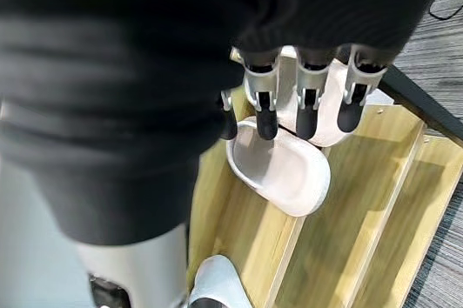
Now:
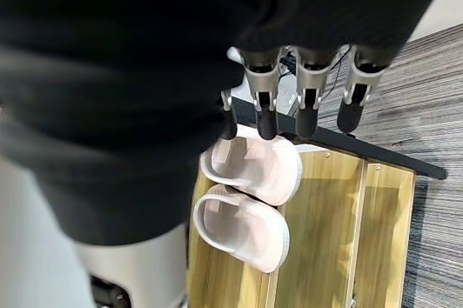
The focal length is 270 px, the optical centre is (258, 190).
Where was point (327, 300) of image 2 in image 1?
[340, 262]
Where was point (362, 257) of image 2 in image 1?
[383, 230]
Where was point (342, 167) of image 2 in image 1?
[393, 127]
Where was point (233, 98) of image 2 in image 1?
out of view
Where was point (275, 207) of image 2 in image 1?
[319, 148]
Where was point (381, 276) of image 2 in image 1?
[398, 253]
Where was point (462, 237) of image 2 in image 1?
out of view
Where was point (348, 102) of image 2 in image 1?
on the gripper
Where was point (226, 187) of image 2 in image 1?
hidden
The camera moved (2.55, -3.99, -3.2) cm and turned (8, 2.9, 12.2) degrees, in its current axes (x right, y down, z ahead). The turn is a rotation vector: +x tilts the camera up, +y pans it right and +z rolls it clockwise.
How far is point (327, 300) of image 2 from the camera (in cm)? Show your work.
In image 1: (340, 262)
Lens distortion: small
Corrected for the turn = (340, 262) rotated by (-8, -2.9, -12.2) degrees = (346, 284)
Disparity in x = 346 - 327 = 19 px
Pixels from centre = 346 - 258 = 88 px
Depth = (focal length * move right - pixels from centre * move ahead) / disparity = (270 * 2.55 - 88 * (-3.2)) / 19 = (688.5 - (-281.6)) / 19 = 970.1 / 19 = 51.1 cm
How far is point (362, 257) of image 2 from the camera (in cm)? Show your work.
In image 1: (383, 230)
Lens distortion: small
Corrected for the turn = (383, 230) rotated by (-8, -2.9, -12.2) degrees = (379, 242)
Disparity in x = 379 - 362 = 17 px
Pixels from centre = 379 - 258 = 121 px
Depth = (focal length * move right - pixels from centre * move ahead) / disparity = (270 * 2.55 - 121 * (-3.2)) / 17 = (688.5 - (-387.2)) / 17 = 1075.7 / 17 = 63.3 cm
